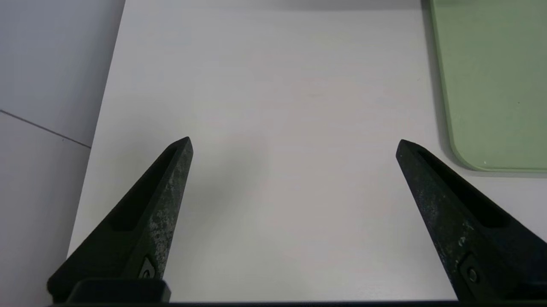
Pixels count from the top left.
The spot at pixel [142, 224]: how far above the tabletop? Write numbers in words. two hundred thirty millimetres
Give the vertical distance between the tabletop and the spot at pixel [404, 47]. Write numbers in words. zero millimetres
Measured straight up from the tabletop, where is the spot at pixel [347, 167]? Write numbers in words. zero millimetres
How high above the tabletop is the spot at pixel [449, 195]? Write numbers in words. two hundred fifteen millimetres
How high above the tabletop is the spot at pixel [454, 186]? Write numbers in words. two hundred twelve millimetres
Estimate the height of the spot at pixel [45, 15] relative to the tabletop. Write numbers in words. sixty-eight millimetres
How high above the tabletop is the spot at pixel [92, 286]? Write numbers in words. two hundred forty-five millimetres
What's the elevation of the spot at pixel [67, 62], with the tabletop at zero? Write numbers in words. twenty-four millimetres
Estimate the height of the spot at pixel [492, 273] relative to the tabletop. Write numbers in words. two hundred twenty-eight millimetres
